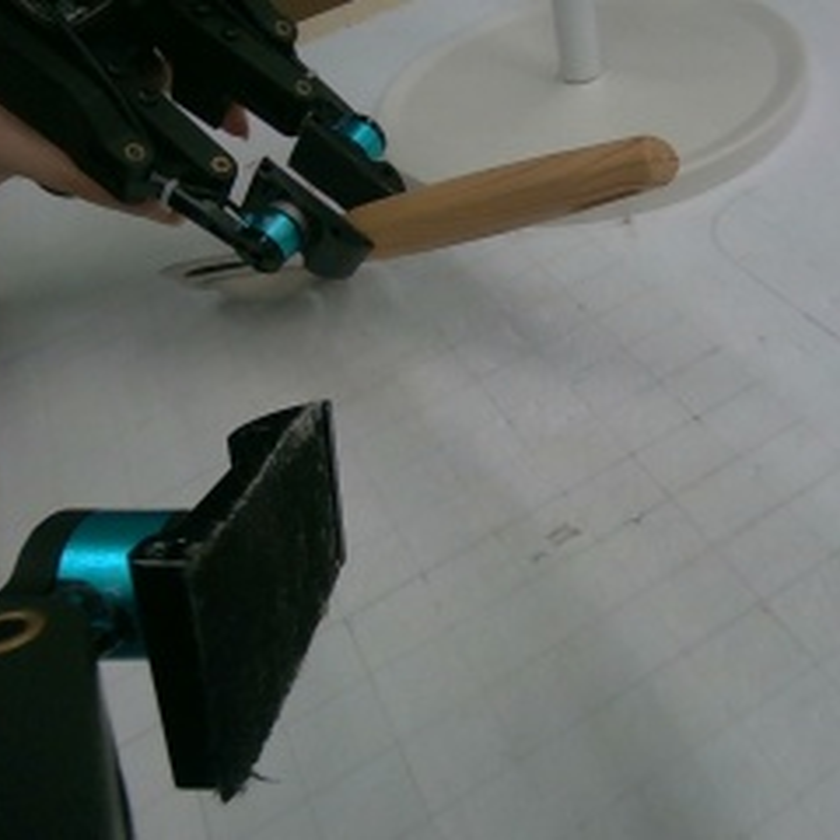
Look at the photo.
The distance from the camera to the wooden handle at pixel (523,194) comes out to 21.0 cm.
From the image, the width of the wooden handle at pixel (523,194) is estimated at 1.7 cm.
